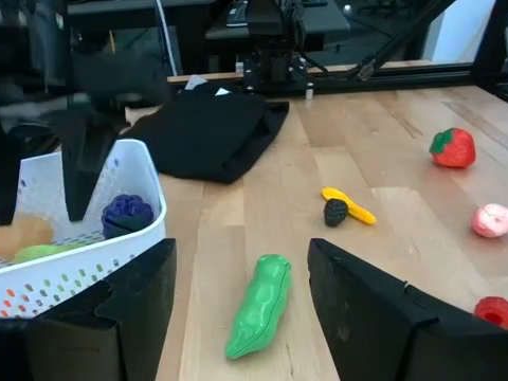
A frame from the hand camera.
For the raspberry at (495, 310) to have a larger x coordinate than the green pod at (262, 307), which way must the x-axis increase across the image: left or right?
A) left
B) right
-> B) right
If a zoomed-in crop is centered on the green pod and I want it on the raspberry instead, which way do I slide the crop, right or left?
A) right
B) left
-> A) right
